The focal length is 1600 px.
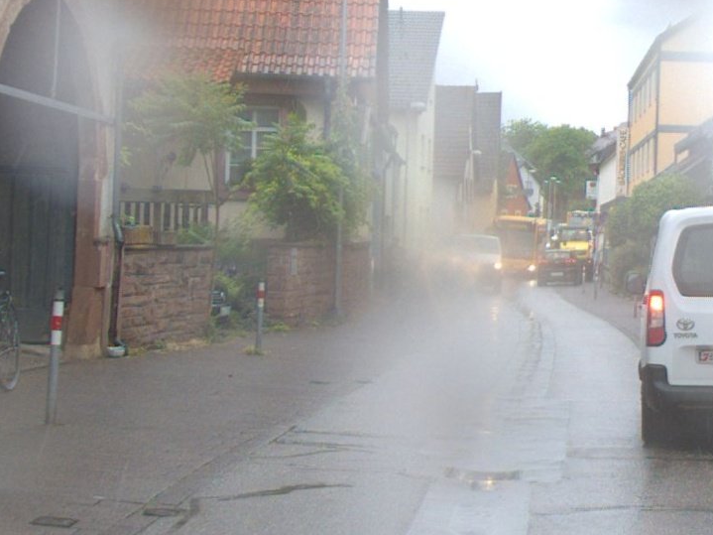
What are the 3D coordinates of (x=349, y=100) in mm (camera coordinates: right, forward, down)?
(-107, 27976, -2759)

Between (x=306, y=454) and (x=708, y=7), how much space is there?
54133mm

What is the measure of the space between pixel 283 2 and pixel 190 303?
10045 mm

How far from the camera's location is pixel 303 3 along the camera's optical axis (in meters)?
30.5

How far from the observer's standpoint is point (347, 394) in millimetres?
15722

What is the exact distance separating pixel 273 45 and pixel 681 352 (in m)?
19.1

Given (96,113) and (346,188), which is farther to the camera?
(346,188)

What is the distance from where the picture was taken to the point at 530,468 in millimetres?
11464

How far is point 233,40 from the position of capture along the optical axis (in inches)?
1176

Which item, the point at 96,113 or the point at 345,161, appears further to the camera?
the point at 345,161

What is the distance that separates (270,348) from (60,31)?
5.49 meters

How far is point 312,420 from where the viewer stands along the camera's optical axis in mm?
13590

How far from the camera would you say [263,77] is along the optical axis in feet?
95.4

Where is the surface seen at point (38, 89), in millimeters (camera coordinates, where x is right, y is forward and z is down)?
(-3608, 18965, -1939)

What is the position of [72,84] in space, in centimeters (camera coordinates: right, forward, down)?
(-324, 1907, -201)

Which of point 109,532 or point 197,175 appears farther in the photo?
point 197,175

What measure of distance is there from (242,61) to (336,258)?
3923 millimetres

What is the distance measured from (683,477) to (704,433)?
2.03 feet

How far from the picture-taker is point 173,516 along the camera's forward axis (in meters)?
8.72

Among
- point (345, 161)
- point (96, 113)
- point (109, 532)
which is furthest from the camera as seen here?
point (345, 161)

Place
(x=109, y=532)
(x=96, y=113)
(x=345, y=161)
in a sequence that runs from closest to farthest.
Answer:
(x=109, y=532)
(x=96, y=113)
(x=345, y=161)

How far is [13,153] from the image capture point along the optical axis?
19.0m

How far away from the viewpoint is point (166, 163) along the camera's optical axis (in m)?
28.4
